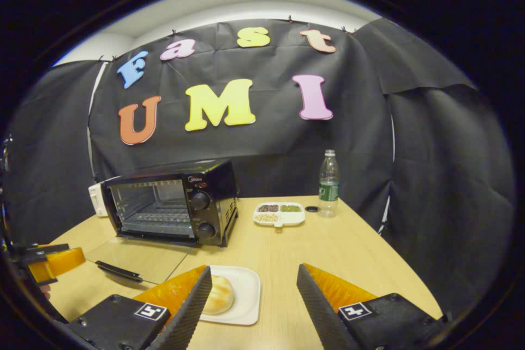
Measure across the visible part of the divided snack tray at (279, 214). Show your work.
True size: about 16.3 cm
Opposite edges: (253, 214), (305, 214)
Apparent size = 305 - 253 = 52 px
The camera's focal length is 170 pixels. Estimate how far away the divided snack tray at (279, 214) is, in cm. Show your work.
Depth = focal length * true size / apparent size = 170 * 16.3 / 52 = 53.3 cm
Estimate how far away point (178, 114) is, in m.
0.74
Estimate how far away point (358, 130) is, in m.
0.68
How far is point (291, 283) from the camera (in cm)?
27.9
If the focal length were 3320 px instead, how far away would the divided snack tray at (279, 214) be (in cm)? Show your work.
Depth = focal length * true size / apparent size = 3320 * 16.3 / 52 = 1040.7 cm
